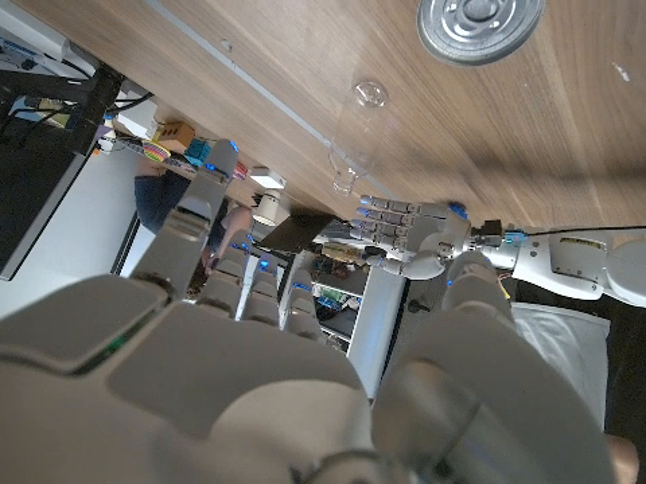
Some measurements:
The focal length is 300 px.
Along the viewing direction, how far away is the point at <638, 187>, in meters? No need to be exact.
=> 0.42 meters
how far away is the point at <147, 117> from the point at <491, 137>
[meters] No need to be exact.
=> 0.77 meters
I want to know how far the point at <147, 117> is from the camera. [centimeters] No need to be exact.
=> 75 centimeters
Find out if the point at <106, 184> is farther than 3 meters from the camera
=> no
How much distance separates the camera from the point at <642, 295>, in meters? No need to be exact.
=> 0.32 meters
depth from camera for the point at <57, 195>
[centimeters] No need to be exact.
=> 72 centimeters
